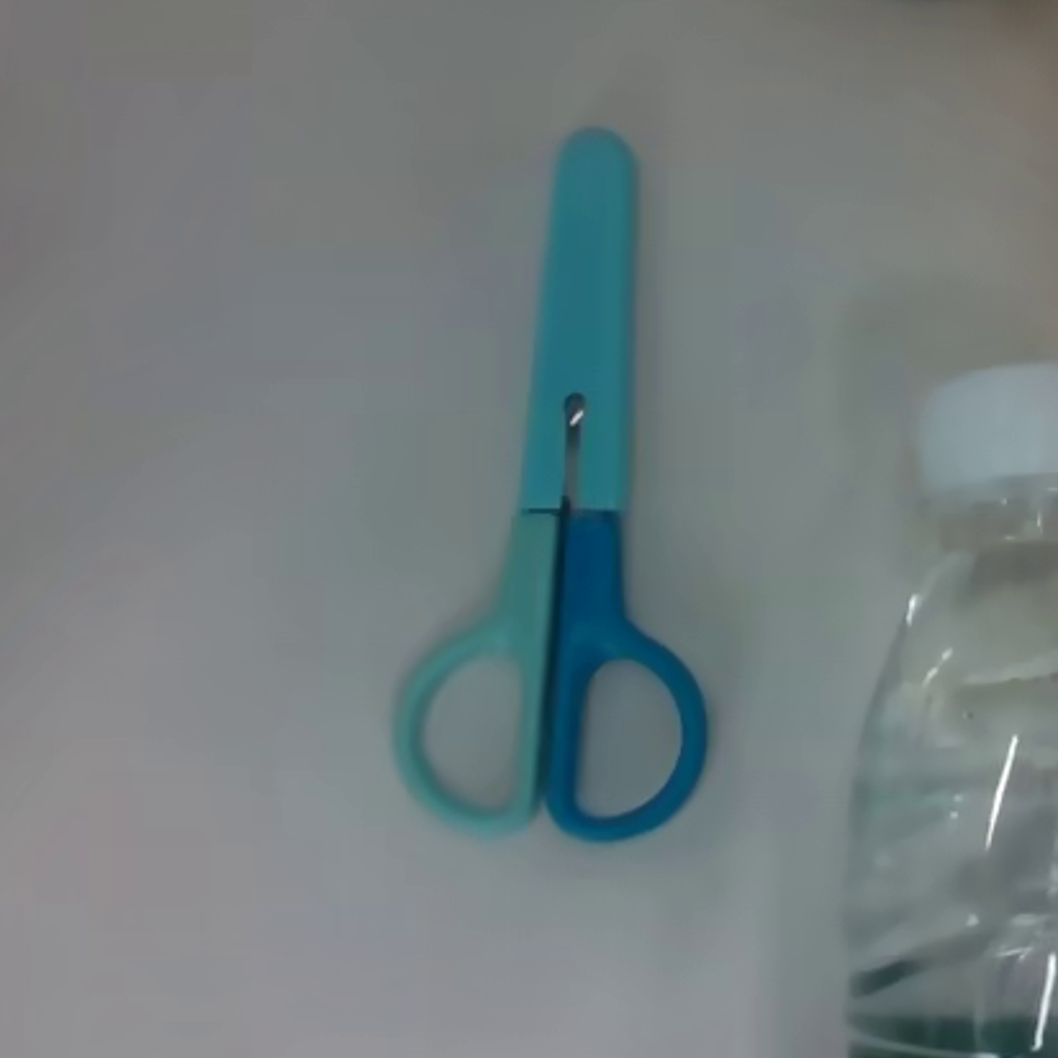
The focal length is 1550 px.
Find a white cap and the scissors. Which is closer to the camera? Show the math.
White cap: pixel (992, 424), depth: about 23.4 cm
Scissors: pixel (558, 622), depth: about 26.2 cm
Comparison: 23.4 < 26.2
Answer: white cap
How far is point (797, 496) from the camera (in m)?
0.266
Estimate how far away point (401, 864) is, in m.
0.260
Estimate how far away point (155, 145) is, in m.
0.282
